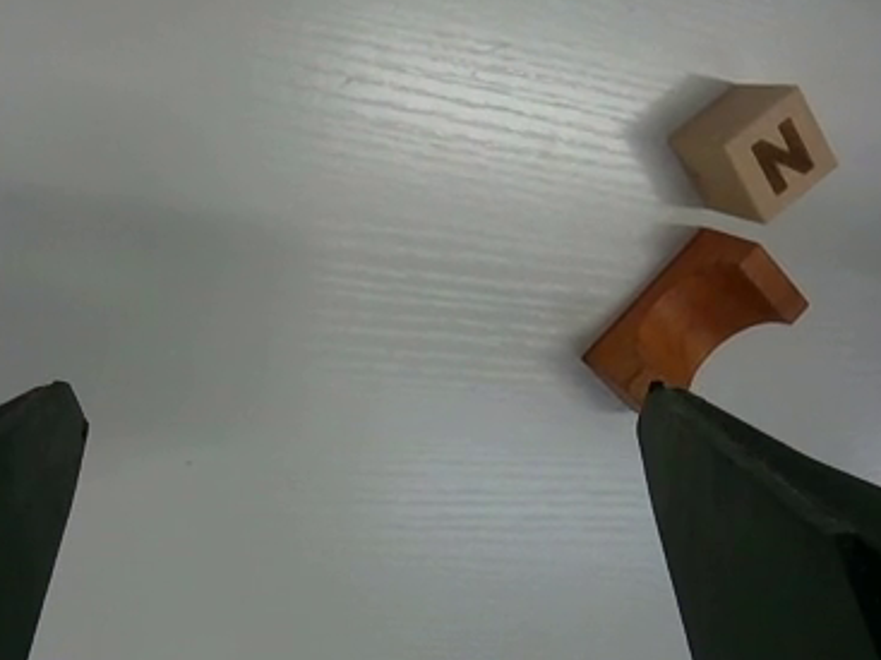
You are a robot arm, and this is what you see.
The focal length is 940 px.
the plain tan cube breadth - 4.0 cm
the plain tan cube depth from viewpoint - 27.2 cm
